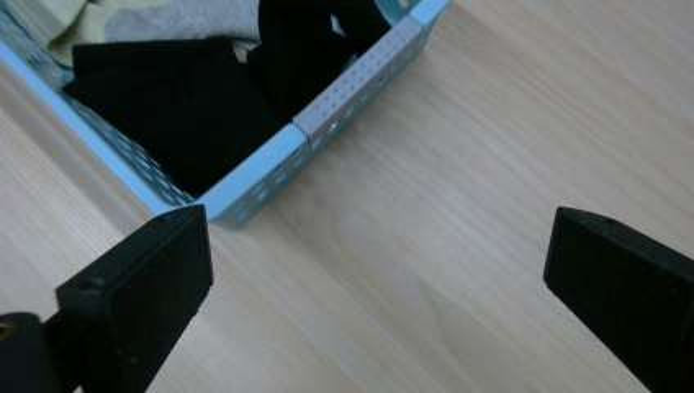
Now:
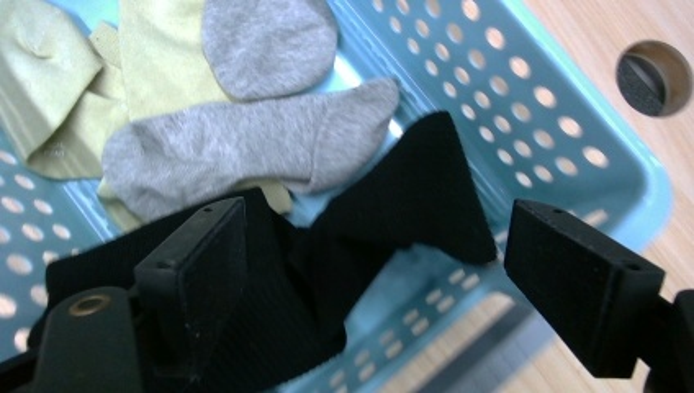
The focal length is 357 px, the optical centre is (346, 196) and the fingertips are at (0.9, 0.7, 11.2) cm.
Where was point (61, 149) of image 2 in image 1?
[71, 48]
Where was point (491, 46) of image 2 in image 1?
out of view
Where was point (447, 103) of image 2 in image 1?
out of view
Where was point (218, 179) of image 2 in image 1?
[192, 34]
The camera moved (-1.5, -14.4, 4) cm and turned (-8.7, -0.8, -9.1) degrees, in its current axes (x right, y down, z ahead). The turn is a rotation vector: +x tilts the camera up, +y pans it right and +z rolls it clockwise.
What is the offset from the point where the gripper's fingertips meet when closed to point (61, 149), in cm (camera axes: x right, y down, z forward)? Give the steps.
Match in image 1: (71, 48)
Lens distortion: small
Without the rotation = (71, 48) rotated by (8.7, 0.8, 9.1) degrees = (88, -64)
Disparity in y = -64 − 149 = -213 px
Pixels from centre = -64 − 196 = -260 px
Depth = (focal length × move down − pixels from centre × move ahead) ÷ disparity = (357 × (-14.4) − (-260) × 4) ÷ (-213) = (-5140.8 − (-1040)) ÷ (-213) = -4100.8 ÷ (-213) = 19.3 cm
Right of the camera ≈ -15.6 cm
Down from the camera ≈ -2.5 cm
Offset = (right, down, depth) − fingertips = (-15.6, -2.5, 19.3) − (0.9, 0.7, 11.2) = (-16.5, -3.2, 8.1) cm
Between the fingers? no
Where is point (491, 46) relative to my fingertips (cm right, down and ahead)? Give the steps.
Match in image 1: out of view, so can't triangulate
Depth by eye ≈ 14.4 cm
Right of the camera = (x − centre x) × depth ÷ focal length = (491 − 346) × 14.4 ÷ 357 = 5.8 cm
Down from the camera = (y − centre y) × depth ÷ focal length = (46 − 196) × 14.4 ÷ 357 = -6.1 cm
Offset = (right, down, depth) − fingertips = (5.8, -6.1, 14.4) − (0.9, 0.7, 11.2) = (4.9, -6.8, 3.2) cm
Between the fingers? no
